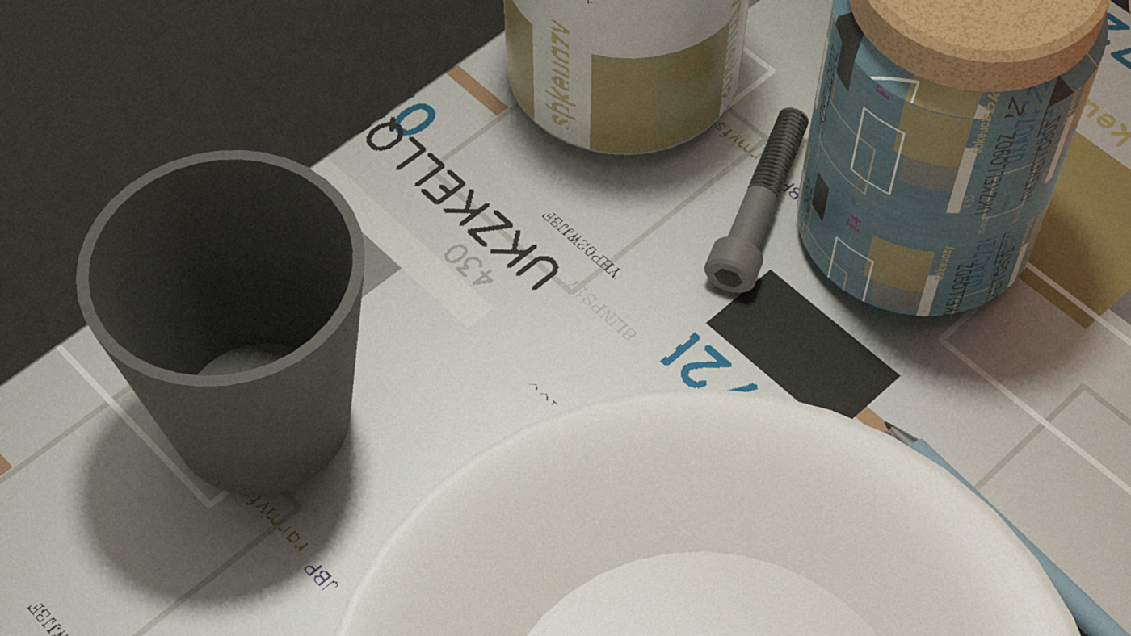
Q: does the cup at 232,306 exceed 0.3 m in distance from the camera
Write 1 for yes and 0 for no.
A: 1
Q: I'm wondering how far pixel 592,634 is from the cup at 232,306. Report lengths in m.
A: 0.136 m.
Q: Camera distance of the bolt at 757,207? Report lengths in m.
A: 0.555 m.
